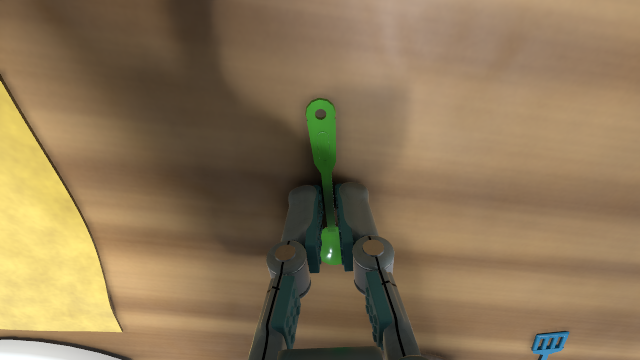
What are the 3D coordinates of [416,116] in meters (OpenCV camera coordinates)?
(0.035, -0.023, 0.108)

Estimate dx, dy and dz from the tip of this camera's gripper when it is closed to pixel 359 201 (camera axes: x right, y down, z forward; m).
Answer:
(0.011, -0.006, -0.007)

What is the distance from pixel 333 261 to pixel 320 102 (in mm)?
79

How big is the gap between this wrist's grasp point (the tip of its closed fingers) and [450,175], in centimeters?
5.3

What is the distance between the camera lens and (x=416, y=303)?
173 mm

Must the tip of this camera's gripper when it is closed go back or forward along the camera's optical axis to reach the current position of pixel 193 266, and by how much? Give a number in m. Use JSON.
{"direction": "forward", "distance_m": 0.037}

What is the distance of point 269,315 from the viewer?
78 mm

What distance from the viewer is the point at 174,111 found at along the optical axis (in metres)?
0.108

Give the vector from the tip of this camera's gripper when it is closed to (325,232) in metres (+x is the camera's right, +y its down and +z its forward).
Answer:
(-0.001, 0.010, 0.016)

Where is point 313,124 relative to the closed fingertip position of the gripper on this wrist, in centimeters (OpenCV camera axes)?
(-0.6, -3.4, -1.3)

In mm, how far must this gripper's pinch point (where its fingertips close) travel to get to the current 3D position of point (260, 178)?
33

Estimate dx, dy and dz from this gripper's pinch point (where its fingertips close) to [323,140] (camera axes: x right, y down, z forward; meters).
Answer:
(-0.003, -0.029, -0.010)

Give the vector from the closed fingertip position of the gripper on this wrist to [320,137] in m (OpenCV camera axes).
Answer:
(-0.004, -0.030, -0.010)

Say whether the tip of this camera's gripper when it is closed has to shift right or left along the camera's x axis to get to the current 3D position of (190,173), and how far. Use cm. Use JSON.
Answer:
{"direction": "left", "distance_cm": 5.8}

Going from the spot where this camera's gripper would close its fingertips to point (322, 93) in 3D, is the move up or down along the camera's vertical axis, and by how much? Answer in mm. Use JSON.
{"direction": "up", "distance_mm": 44}

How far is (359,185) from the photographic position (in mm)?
120

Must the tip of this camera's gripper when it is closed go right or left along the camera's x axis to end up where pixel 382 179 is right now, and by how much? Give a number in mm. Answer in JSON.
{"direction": "right", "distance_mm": 22}

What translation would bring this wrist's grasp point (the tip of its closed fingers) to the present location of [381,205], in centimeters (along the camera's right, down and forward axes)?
(2.4, -0.3, 1.2)
